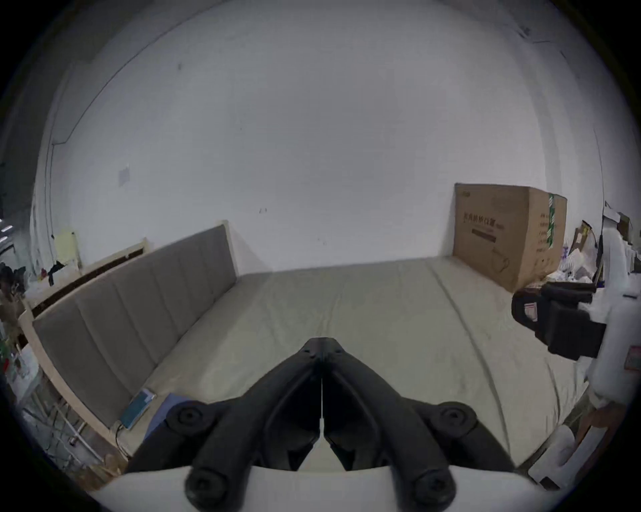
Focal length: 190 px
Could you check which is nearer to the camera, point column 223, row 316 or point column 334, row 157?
point column 223, row 316
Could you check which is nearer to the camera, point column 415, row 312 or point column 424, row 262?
point column 415, row 312
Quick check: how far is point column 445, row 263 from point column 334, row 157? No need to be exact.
around 0.92 metres
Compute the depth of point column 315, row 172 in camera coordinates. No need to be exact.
around 1.02 metres
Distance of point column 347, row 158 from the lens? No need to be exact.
around 0.99 metres
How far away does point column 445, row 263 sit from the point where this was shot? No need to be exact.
around 1.01 metres
